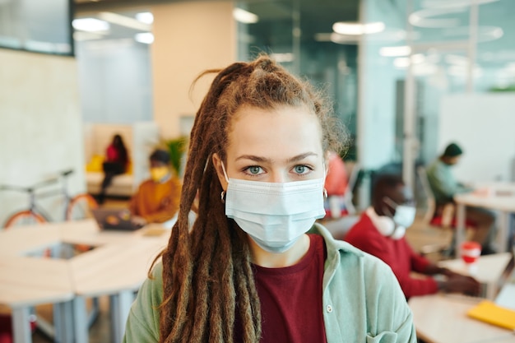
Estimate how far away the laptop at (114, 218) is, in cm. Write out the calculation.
Endpoints: (95, 220), (142, 220)
Actual span: about 35.7 cm
Span in the image = 142 - 95 = 47 px
Focal length: about 480 px
Depth = focal length * actual span / span in the image = 480 * 35.7 / 47 = 364.6 cm
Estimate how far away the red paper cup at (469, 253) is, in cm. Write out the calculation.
Endpoints: (471, 241), (471, 263)
Actual span: about 13.2 cm
Span in the image = 263 - 241 = 22 px
Depth = focal length * actual span / span in the image = 480 * 13.2 / 22 = 288.0 cm
